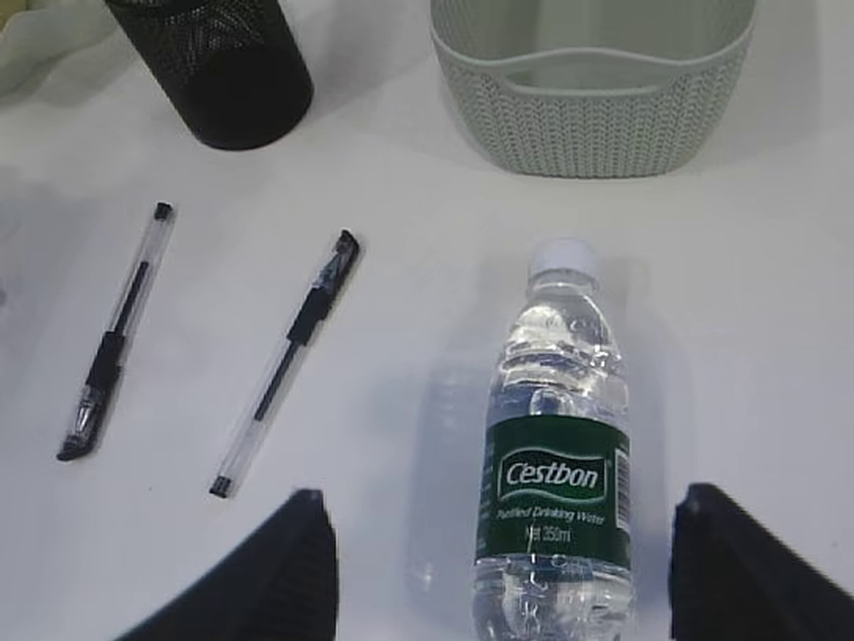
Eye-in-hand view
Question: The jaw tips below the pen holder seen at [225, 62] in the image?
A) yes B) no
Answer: A

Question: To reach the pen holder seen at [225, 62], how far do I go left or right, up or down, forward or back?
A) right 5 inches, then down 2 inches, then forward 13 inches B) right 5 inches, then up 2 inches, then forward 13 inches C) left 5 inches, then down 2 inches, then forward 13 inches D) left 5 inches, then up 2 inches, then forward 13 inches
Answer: D

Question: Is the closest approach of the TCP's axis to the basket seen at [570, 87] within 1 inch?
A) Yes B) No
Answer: B

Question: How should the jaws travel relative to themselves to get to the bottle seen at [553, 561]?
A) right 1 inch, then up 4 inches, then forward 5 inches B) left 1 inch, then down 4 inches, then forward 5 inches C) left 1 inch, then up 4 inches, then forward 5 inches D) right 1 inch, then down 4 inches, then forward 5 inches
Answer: D

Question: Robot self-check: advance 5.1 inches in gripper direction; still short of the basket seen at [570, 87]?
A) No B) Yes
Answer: B

